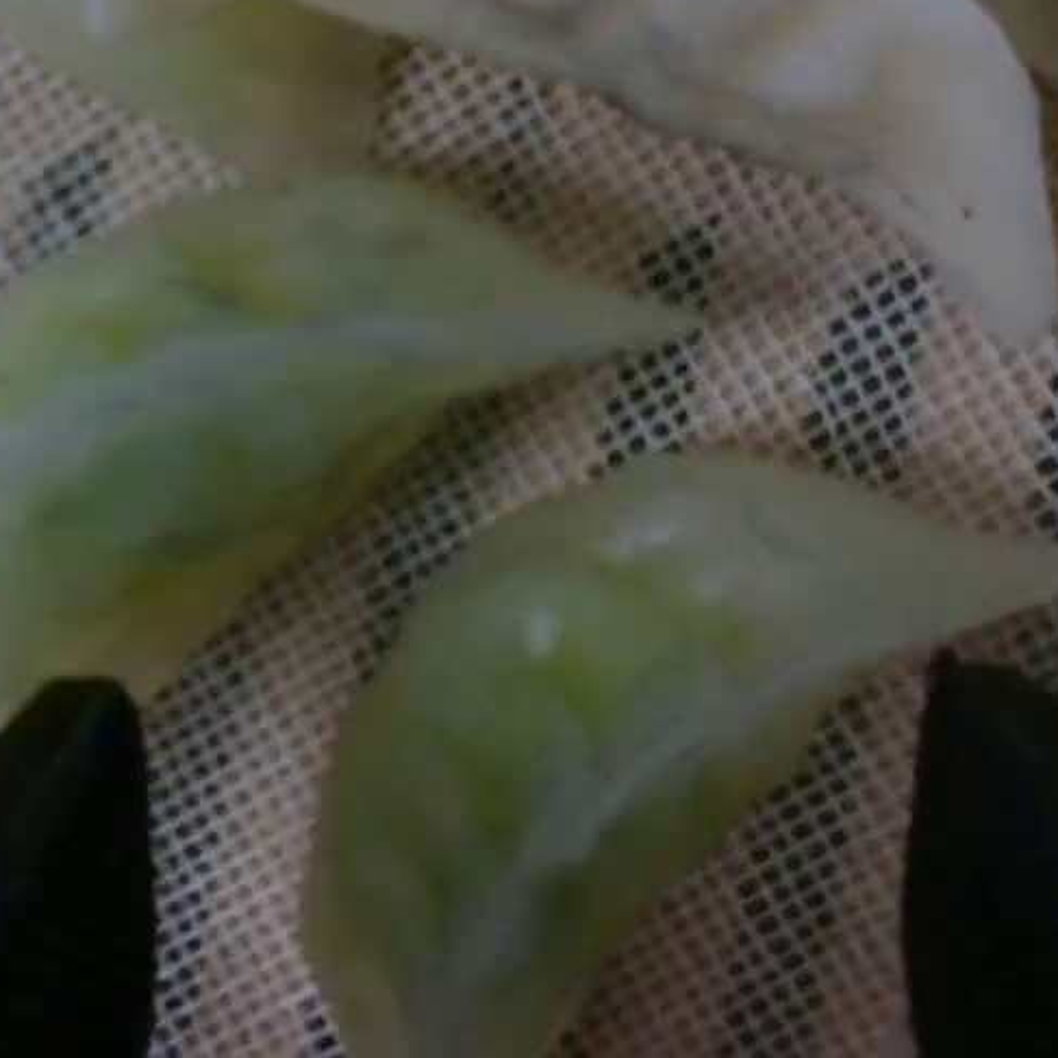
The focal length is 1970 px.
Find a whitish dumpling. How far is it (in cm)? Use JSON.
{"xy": [633, 648], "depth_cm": 10.8}
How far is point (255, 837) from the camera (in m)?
0.129
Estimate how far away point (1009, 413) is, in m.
0.116
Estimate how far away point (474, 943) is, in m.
0.111
